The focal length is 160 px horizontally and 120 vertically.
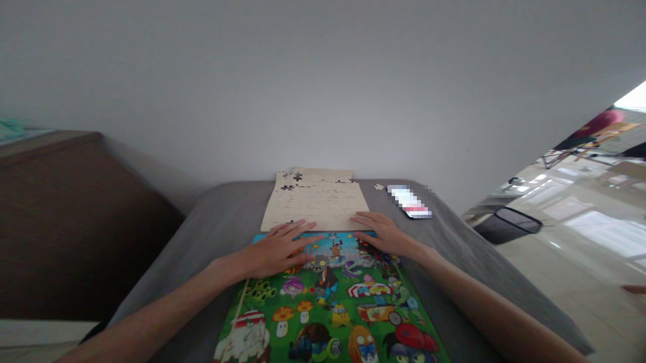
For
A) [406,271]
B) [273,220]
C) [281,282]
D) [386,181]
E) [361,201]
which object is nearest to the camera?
[281,282]

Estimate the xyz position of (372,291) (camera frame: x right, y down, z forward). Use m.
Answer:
(0.077, 0.247, 0.275)

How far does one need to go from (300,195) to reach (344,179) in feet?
0.54

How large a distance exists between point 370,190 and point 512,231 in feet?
3.68

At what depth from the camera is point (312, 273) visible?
0.29 metres

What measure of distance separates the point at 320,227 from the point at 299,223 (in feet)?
0.19

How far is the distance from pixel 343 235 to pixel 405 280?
0.497ft

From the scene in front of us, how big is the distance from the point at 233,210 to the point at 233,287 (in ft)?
0.66

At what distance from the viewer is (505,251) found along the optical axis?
99.6 cm

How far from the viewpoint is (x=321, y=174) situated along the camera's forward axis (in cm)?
52.9

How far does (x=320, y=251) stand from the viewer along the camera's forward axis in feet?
1.08

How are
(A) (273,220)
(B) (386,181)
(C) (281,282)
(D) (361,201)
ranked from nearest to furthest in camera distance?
(C) (281,282) → (A) (273,220) → (D) (361,201) → (B) (386,181)

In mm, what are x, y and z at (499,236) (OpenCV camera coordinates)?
(1073, 451, 1015)

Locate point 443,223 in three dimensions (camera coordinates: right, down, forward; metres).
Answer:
(0.302, 0.144, 0.422)

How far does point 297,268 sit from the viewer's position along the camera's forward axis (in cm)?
29.5

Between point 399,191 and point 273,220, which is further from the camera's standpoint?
point 399,191

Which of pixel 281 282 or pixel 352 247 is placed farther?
pixel 352 247

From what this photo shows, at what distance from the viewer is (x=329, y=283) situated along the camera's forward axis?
0.28m

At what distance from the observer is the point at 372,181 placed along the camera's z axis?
57.0cm

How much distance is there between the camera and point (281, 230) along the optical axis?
1.053 ft

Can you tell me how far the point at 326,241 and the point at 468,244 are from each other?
1.076 ft

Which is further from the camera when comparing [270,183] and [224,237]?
[270,183]

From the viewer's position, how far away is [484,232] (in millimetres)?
1089
